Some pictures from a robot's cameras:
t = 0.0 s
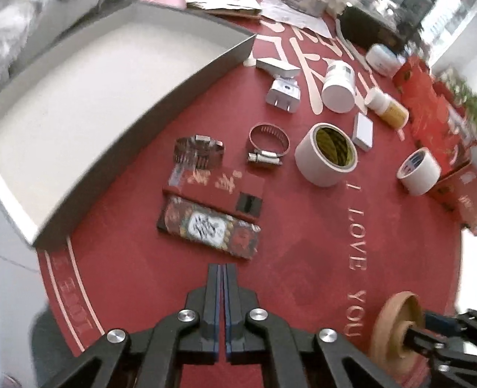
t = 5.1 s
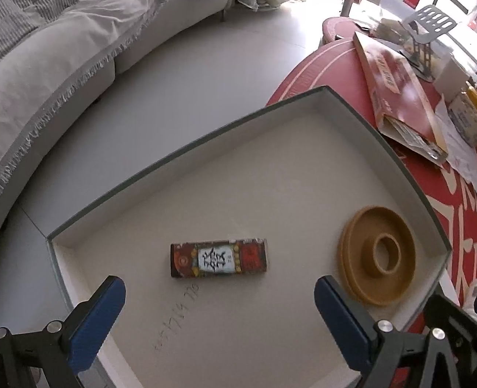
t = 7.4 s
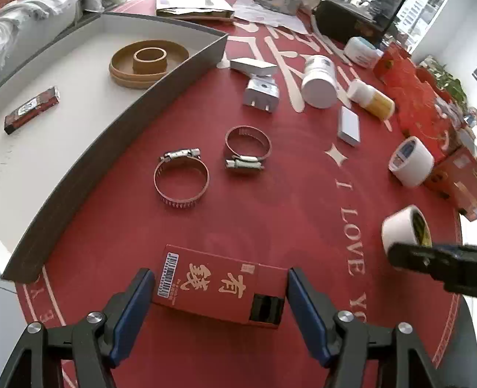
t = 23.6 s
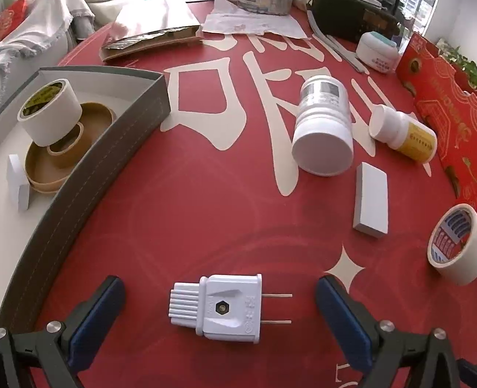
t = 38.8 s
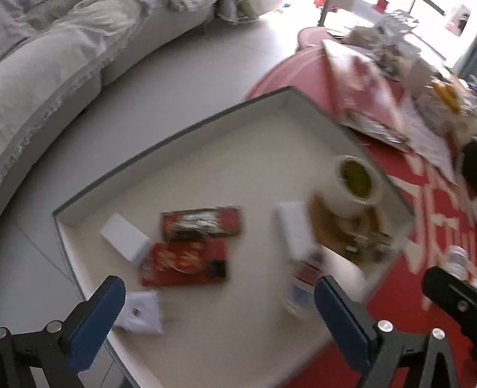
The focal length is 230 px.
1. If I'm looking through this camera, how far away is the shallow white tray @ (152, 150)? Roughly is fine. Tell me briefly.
Depth: 0.18 m.
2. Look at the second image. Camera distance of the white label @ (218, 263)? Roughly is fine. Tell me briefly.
The depth is 0.14 m.
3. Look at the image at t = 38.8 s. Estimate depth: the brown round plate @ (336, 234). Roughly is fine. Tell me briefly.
It's about 0.19 m away.
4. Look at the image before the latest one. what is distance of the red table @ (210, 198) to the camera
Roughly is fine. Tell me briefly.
About 0.13 m.
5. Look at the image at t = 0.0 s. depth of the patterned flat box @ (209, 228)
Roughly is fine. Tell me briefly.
That's 0.15 m.
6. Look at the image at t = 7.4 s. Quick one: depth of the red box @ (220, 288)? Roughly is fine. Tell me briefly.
Around 0.10 m.
